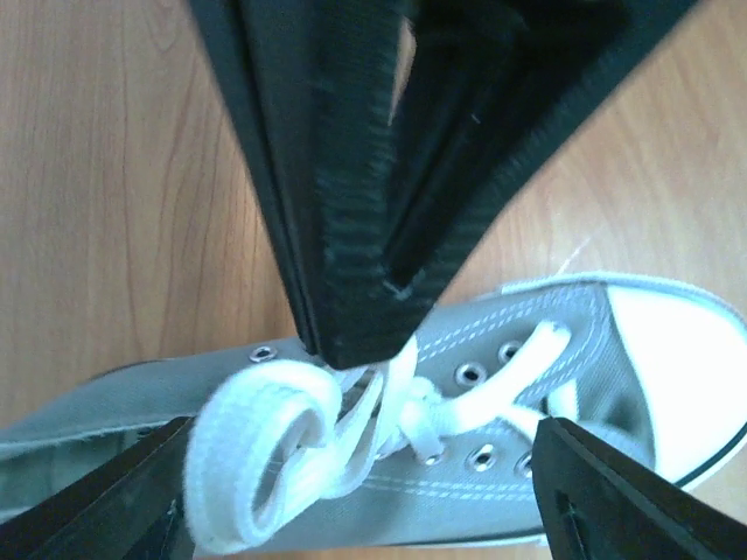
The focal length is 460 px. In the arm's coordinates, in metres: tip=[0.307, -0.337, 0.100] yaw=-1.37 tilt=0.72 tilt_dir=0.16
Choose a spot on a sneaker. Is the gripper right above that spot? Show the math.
Sneaker: pixel (405, 449)
Spot straight below the gripper: (370, 443)
Error right in the image ≈ 0.011 m
Error up in the image ≈ -0.003 m
Image right, in the arm's axes = (cos(yaw), sin(yaw)) = (cos(-1.37), sin(-1.37)) = (0.199, -0.980)
Image up, in the arm's axes = (-sin(yaw), cos(yaw)) = (0.980, 0.199)
Move = error right · image right + error up · image up = 0.011 · (0.199, -0.980) + (-0.003) · (0.980, 0.199) = (-0.001, -0.011) m
Target = tip + move = (0.307, -0.337) + (-0.001, -0.011) = (0.306, -0.348) m
Length of the move = √((-0.001)² + (-0.011)²) = 0.011 m
Lined up (within 0.02 m)? 0.011 < 0.02, so yes
